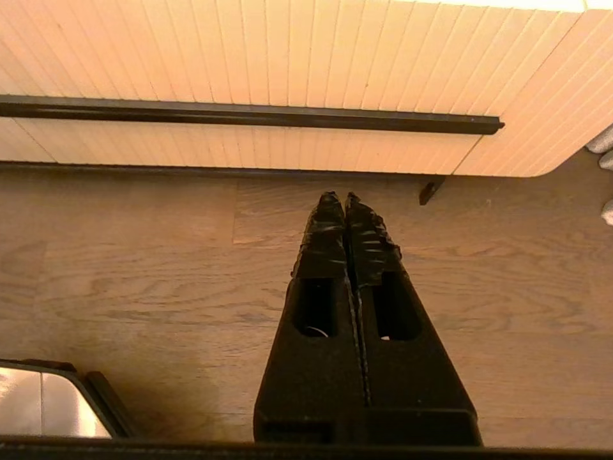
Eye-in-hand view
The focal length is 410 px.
[request] the camera and the surface at (201, 125) more than 10 in apart? Write 1 for yes and 0 for no.
[reply] 1
[request] the camera and the surface at (456, 222) more than 70 in apart? Write 1 for yes and 0 for no.
[reply] 0
[request] the camera and the surface at (98, 361) more than 34 in apart? Write 1 for yes and 0 for no.
[reply] 0
